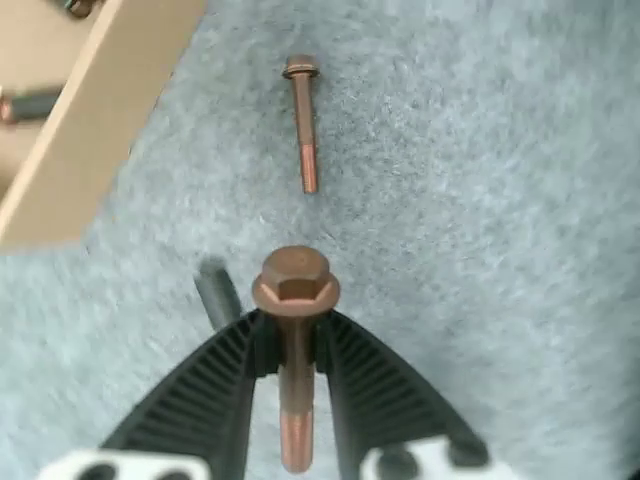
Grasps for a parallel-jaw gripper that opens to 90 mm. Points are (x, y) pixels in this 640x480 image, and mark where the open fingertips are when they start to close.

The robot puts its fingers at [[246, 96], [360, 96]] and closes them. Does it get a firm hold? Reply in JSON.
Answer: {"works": true}

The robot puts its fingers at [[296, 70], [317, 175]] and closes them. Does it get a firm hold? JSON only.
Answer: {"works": false, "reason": "too_narrow"}

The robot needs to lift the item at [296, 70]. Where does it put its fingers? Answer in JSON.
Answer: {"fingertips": [[278, 128], [335, 127]]}

